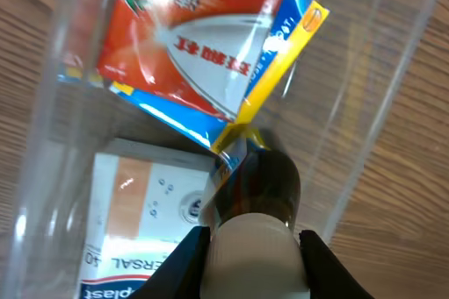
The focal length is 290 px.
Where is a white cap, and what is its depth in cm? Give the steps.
Location: (254, 267)
Edge pixels: (207, 256), (300, 256)
Size in the image = 300 - 207 = 93 px
Physical size: about 2.5 cm
Distance from the camera = focal length * physical size / size in the image = 290 * 2.5 / 93 = 7.8 cm
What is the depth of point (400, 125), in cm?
25.1
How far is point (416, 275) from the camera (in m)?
0.314
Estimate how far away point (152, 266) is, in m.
0.185
